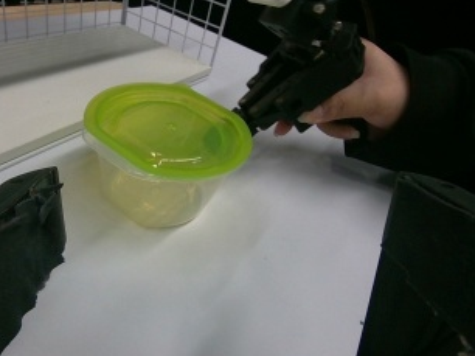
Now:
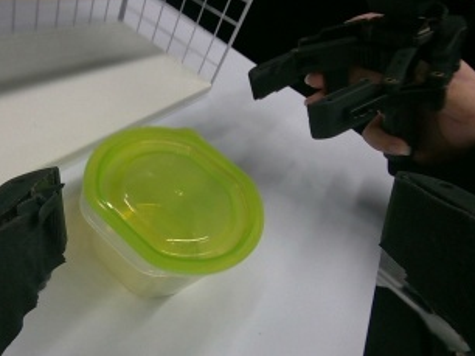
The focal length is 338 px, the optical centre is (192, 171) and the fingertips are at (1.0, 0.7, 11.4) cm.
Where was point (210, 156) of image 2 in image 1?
[200, 101]
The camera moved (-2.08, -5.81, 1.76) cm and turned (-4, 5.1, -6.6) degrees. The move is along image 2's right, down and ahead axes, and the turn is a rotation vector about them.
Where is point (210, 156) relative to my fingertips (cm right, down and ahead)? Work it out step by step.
Match in image 1: (200, 101)
Lens distortion: small
Without the rotation = (200, 101) rotated by (4, -5.1, 6.6) degrees = (179, 76)
Disparity in y = 76 − 156 = -80 px
Pixels from centre = 76 − 171 = -95 px
Depth = (focal length × move down − pixels from centre × move ahead) / disparity = (338 × (-5.81) − (-95) × 1.76) / (-80) = (-1963.78 − (-167.2)) / (-80) = -1796.58 / (-80) = 22.5 cm
Right of the camera = (x − centre x) × depth / focal length = (210 − 192) × 22.5 / 338 = 1.2 cm
Down from the camera = (y − centre y) × depth / focal length = (156 − 171) × 22.5 / 338 = -1.0 cm
Offset = (right, down, depth) − fingertips = (1.2, -1.0, 22.5) − (1.0, 0.7, 11.4) = (0.2, -1.7, 11.1) cm
Between the fingers? no
